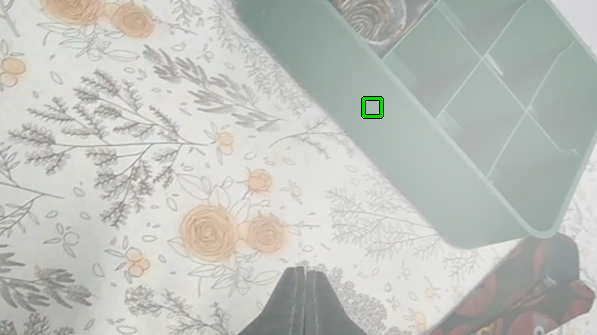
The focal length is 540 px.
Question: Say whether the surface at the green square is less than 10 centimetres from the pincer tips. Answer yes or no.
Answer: No

